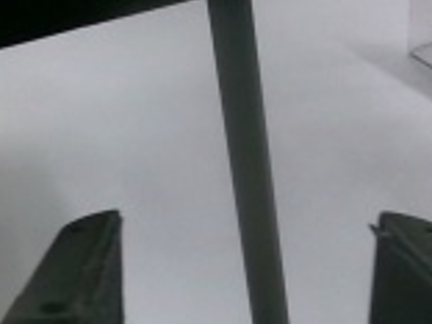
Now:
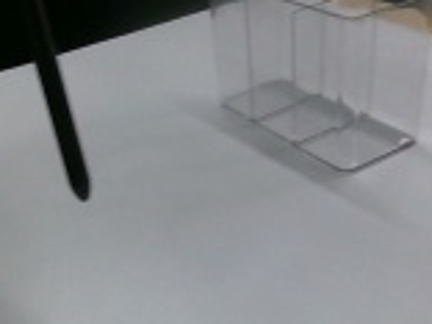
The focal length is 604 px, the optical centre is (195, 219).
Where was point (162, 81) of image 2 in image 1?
[338, 24]
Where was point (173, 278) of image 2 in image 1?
[344, 255]
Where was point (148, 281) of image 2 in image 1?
[315, 254]
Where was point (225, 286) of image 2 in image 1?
hidden
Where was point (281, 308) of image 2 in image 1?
out of view
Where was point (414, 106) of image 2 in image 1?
out of view
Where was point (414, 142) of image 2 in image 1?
out of view
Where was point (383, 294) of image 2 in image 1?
out of view
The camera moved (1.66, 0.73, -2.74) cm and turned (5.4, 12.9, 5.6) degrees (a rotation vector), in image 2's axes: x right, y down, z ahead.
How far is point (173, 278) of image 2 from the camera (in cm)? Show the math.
Match in image 1: (344, 255)
Lens distortion: small
Corrected for the turn = (344, 255) rotated by (-5.4, -12.9, -5.6) degrees = (211, 303)
Disparity in x = 211 - 173 = 38 px
Pixels from centre = 211 - 195 = 16 px
Depth = (focal length × move right - pixels from centre × move ahead) / disparity = (604 × 1.66 - 16 × (-2.74)) / 38 = (1002.64 - (-43.84)) / 38 = 1046.48 / 38 = 27.5 cm
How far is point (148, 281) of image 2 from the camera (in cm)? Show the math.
Match in image 1: (315, 254)
Lens distortion: small
Corrected for the turn = (315, 254) rotated by (-5.4, -12.9, -5.6) degrees = (184, 305)
Disparity in x = 184 - 148 = 36 px
Pixels from centre = 184 - 195 = -11 px
Depth = (focal length × move right - pixels from centre × move ahead) / disparity = (604 × 1.66 - (-11) × (-2.74)) / 36 = (1002.64 - 30.14) / 36 = 972.5 / 36 = 27.0 cm
